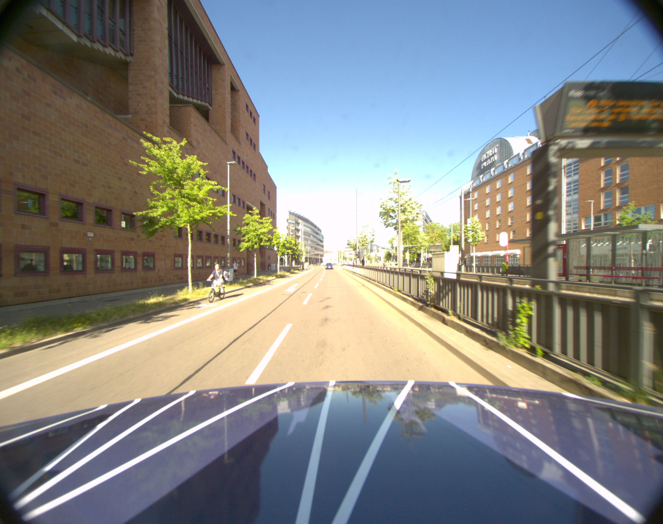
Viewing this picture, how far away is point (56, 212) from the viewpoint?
8495 mm

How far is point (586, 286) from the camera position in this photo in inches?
453

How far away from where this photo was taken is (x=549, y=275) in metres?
2.88

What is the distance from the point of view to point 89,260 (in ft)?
31.5

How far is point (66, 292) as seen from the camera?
347 inches

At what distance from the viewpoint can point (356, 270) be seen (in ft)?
80.2

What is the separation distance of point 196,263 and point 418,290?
52.5 feet

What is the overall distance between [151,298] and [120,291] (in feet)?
5.12

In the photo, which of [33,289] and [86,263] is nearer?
[33,289]

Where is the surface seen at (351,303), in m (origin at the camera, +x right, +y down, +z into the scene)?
(0.76, 1.57, 9.43)

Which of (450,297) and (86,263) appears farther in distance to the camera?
(86,263)

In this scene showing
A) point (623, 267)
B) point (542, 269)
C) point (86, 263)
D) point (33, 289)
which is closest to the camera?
point (542, 269)

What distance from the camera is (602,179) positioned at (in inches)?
1180

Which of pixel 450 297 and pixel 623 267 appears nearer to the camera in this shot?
pixel 450 297

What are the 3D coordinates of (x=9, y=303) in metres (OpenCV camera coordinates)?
(-10.10, 1.20, 7.26)

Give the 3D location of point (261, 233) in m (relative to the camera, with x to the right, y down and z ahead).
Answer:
(-6.35, -2.81, 20.82)

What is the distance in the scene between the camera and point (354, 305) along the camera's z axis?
8958mm

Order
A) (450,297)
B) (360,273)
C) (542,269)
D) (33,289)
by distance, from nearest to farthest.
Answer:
1. (542,269)
2. (450,297)
3. (33,289)
4. (360,273)

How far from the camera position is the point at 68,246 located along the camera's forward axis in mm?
8871

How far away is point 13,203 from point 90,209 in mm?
2330

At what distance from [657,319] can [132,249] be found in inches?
768

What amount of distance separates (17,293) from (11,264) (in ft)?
3.15

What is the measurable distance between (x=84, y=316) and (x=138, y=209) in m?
7.06
